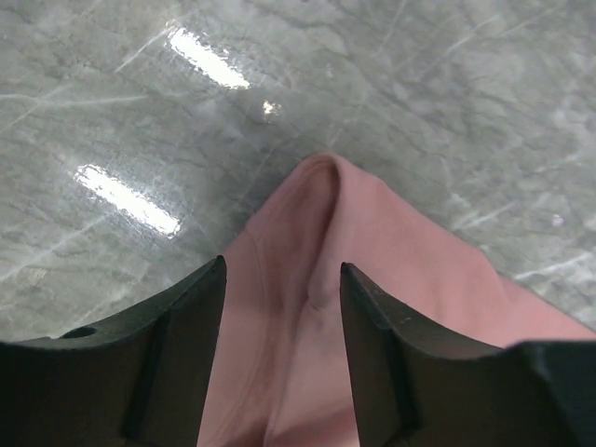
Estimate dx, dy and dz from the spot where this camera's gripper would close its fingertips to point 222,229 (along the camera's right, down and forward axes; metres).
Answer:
(-0.031, -0.016, 0.031)

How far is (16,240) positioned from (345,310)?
0.15m

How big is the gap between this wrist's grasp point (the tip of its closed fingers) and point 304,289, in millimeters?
39

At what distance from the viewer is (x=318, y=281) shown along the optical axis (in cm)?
17.8

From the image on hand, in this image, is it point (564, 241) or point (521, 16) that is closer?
point (521, 16)

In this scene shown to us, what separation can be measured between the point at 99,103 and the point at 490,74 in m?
0.18

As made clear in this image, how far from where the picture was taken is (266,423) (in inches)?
8.19

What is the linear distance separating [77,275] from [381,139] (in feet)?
0.53

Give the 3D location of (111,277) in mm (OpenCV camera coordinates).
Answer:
(-91, 25, 177)

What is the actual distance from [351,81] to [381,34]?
2.4cm

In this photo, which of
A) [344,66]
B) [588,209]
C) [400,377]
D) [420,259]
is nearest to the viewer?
[400,377]

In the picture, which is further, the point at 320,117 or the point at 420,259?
the point at 420,259

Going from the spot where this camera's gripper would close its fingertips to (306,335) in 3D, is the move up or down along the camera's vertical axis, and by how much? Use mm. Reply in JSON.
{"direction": "down", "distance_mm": 39}

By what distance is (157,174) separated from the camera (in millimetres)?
167

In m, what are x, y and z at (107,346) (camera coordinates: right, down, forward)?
(-0.032, 0.020, 0.061)

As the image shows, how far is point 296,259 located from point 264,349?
0.180 ft

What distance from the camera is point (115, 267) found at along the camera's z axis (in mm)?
176

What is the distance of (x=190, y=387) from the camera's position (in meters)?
0.10

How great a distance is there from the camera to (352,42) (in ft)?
0.54

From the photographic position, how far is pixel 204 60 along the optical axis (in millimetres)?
157

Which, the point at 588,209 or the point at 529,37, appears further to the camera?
the point at 588,209

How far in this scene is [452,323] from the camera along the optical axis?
0.677ft

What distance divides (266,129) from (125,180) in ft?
0.23

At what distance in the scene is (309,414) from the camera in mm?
199

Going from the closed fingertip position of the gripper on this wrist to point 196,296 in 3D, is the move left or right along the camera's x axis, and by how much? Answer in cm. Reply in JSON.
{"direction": "left", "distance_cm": 2.4}

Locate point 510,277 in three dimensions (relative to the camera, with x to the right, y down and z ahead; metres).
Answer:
(0.129, 0.031, 0.218)

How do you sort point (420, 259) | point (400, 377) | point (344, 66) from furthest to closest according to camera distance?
point (420, 259), point (344, 66), point (400, 377)
